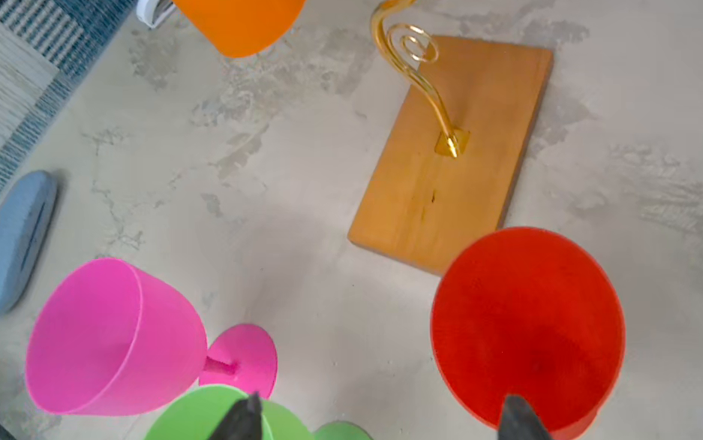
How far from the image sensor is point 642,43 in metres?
0.425

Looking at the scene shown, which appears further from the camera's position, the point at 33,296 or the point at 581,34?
the point at 33,296

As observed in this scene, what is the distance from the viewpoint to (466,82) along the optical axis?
455 mm

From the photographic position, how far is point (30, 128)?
767 mm

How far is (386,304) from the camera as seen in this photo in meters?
0.432

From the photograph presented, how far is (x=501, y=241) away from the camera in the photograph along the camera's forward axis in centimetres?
24.9

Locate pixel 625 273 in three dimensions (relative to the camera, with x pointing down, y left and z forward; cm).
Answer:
(3.5, -20.4, 37.2)

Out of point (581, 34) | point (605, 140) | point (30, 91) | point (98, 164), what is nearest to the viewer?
point (605, 140)

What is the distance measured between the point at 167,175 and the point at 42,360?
28.2 centimetres

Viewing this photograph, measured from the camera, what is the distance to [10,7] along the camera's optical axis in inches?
27.28

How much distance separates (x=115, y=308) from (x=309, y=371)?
15.7 centimetres

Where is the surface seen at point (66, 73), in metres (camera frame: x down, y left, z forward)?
(-0.213, 0.436, 0.783)

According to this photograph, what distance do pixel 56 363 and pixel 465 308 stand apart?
9.98 inches

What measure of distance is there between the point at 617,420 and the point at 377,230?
212 mm

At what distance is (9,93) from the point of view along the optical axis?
727 millimetres

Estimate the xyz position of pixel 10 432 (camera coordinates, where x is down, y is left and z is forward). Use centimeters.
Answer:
(18.3, 32.1, 53.0)

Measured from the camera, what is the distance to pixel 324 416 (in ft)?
1.378

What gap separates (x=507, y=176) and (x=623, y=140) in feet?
0.329

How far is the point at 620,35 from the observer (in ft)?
1.430

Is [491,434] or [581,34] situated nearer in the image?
[491,434]

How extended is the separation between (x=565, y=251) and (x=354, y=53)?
37.5cm

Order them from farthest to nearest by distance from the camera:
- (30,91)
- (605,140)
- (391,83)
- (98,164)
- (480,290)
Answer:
(30,91), (98,164), (391,83), (605,140), (480,290)

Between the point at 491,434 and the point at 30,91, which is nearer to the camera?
the point at 491,434
